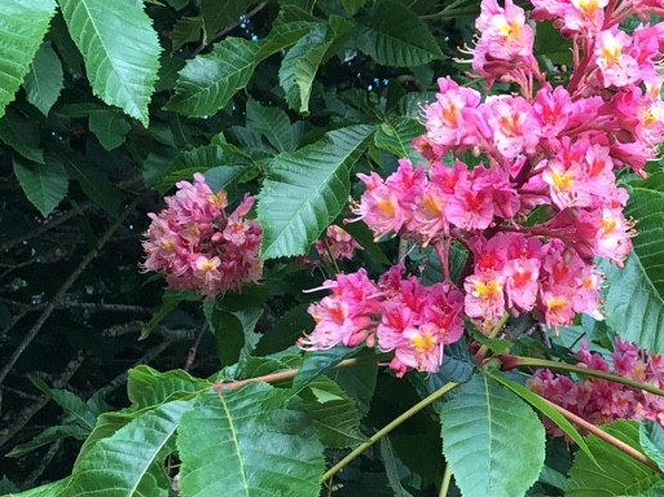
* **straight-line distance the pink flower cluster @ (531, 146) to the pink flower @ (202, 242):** 39 cm.
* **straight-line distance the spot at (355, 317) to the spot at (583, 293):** 8 cm.
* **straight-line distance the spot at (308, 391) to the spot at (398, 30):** 25 cm.
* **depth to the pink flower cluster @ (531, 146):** 52 cm.
